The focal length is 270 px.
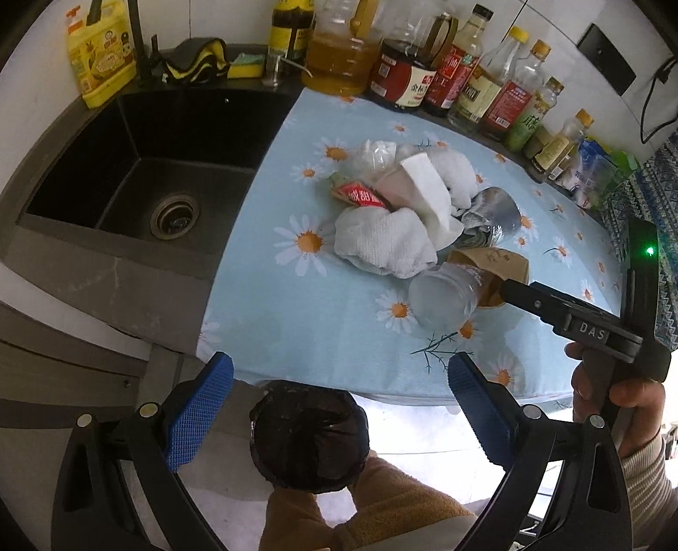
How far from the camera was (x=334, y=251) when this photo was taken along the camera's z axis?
25.2 cm

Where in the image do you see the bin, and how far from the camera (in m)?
[309, 440], 0.566 m

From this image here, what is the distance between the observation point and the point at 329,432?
22.55 inches

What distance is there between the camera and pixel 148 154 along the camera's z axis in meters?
0.460

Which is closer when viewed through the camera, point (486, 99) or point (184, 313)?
point (184, 313)

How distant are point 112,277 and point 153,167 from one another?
0.416 m

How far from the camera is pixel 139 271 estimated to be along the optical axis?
0.203 metres

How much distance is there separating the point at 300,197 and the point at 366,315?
0.453ft

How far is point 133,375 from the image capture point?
0.748 m

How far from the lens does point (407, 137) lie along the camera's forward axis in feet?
1.179

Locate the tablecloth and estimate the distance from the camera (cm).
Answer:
(298,321), 21.7 cm

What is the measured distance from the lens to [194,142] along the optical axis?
44.0cm

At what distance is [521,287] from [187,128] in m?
0.580

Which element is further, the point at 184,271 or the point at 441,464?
the point at 441,464

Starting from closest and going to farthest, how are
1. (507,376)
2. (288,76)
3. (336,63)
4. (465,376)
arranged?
(465,376) < (507,376) < (336,63) < (288,76)

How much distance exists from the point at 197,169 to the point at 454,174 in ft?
1.648

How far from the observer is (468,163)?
253 millimetres

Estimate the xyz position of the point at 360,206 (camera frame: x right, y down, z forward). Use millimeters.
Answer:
(19, -62, 235)

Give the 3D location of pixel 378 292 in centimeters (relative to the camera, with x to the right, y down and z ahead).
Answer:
(3.6, 1.5, 24.3)
